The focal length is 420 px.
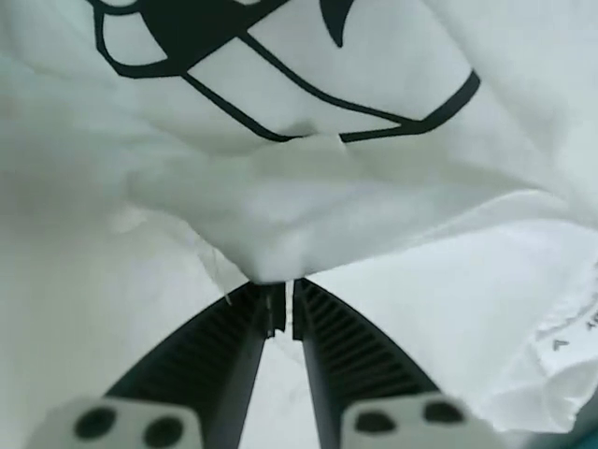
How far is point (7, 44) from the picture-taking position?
122 mm

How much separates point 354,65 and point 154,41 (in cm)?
5.9

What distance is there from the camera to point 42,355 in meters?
0.18

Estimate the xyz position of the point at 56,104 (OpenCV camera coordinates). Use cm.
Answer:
(-7.7, -3.7, 13.0)

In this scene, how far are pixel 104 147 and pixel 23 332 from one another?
0.09 metres

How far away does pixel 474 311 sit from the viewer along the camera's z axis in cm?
15.8

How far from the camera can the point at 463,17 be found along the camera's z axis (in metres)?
0.12

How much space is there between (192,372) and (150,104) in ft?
0.27

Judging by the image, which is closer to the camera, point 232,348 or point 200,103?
point 232,348

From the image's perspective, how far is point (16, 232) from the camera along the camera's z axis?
0.15 meters

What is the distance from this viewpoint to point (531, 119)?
0.436 ft

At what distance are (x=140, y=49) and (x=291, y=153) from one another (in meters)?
0.05

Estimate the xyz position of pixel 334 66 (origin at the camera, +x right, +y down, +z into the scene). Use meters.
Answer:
(0.008, -0.048, 0.127)

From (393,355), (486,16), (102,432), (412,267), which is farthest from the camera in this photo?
(412,267)

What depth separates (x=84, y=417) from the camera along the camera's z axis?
0.07 meters

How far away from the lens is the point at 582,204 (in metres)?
0.14

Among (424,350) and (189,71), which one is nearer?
(189,71)

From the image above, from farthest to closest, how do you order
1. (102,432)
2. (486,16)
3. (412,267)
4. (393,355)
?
(412,267)
(486,16)
(393,355)
(102,432)

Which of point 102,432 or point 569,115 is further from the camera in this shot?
point 569,115

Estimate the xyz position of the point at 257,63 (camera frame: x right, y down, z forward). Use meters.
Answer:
(-0.015, -0.049, 0.127)

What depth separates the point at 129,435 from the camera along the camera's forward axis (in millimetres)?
69

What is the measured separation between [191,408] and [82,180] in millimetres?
93

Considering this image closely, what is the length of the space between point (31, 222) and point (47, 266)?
1.8cm
